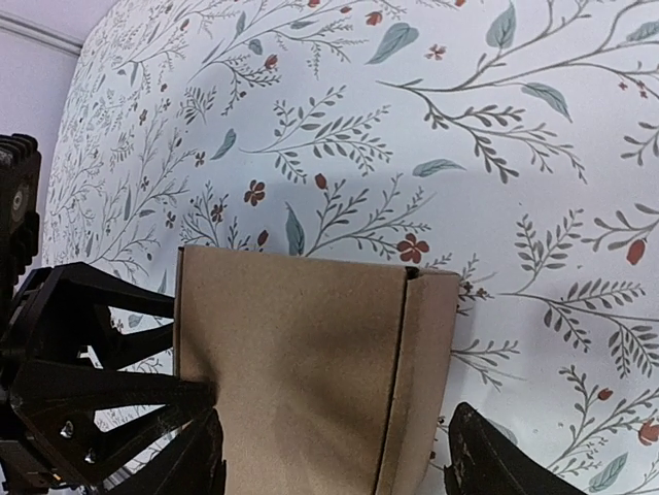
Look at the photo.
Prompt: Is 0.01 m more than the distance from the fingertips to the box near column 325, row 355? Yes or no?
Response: No

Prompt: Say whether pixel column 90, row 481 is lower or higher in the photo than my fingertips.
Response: Lower

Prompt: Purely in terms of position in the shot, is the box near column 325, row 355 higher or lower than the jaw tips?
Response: Higher

